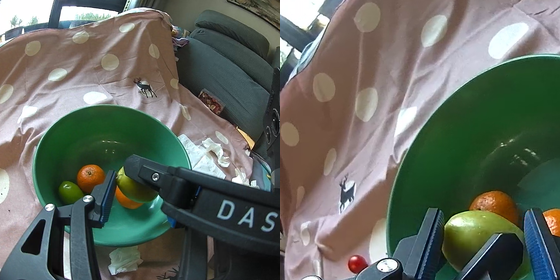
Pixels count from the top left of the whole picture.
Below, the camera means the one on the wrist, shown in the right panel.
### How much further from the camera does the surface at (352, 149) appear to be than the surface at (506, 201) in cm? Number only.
35.2

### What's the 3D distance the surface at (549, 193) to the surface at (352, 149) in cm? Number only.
43.0

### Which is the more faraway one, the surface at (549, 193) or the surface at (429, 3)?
surface at (429, 3)

